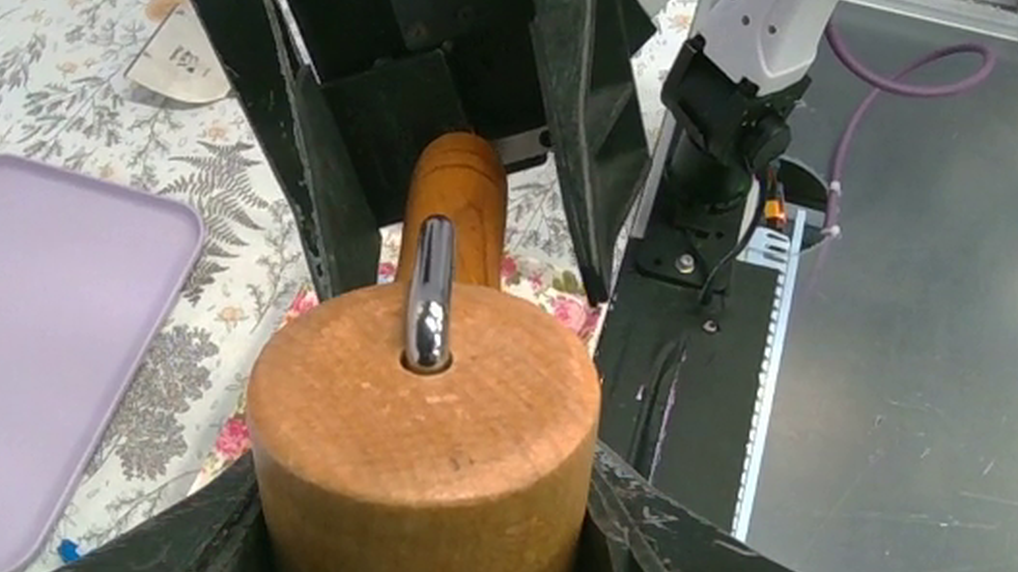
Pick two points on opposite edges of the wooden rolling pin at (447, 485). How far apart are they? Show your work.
True size ≈ 3.5 cm
Edge pixels: (261, 485), (588, 485)
Apparent size = 588 − 261 = 327 px
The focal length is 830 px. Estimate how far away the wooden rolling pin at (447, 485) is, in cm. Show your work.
Depth = focal length × true size ÷ apparent size = 830 × 3.5 ÷ 327 = 8.9 cm
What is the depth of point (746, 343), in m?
0.614
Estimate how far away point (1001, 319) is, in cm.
62.4
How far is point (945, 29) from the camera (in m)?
0.758
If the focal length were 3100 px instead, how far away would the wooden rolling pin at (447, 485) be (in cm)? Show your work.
Depth = focal length × true size ÷ apparent size = 3100 × 3.5 ÷ 327 = 33.2 cm
